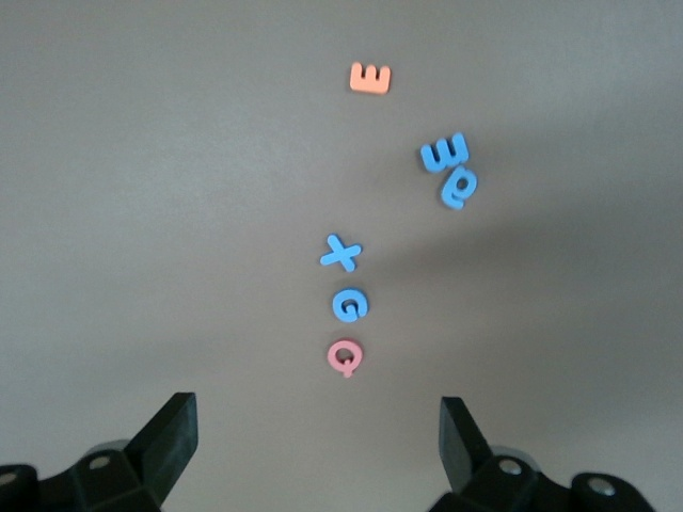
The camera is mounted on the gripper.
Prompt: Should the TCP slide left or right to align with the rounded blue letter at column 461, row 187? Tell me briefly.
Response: Right for the rounded blue letter at column 461, row 187.

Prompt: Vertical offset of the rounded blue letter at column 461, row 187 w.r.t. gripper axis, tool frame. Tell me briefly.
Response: About 109 millimetres up.

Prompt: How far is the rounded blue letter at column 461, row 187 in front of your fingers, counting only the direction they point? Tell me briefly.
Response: 206 millimetres forward.

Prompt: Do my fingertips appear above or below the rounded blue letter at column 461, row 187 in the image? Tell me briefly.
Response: In the image, the fingertips are below the rounded blue letter at column 461, row 187.

